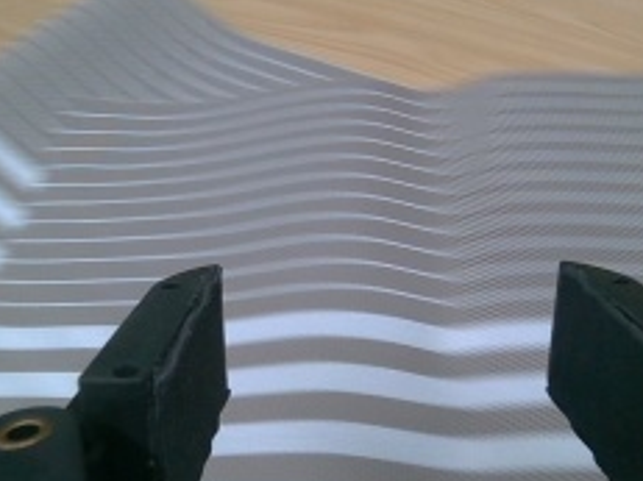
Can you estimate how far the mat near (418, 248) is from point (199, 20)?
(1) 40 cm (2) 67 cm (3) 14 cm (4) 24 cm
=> 4
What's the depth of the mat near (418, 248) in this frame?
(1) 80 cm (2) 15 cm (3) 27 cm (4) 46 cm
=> 3
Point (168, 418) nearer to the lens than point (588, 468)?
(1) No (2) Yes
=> 2
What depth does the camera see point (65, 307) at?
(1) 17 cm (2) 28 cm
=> 2
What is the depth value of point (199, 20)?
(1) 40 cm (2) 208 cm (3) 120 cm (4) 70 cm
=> 1
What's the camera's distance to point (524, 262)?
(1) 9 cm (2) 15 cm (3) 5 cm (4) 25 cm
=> 4
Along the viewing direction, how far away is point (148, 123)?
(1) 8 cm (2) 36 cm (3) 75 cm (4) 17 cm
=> 2
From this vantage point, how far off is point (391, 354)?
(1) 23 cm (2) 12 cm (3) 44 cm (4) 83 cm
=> 1
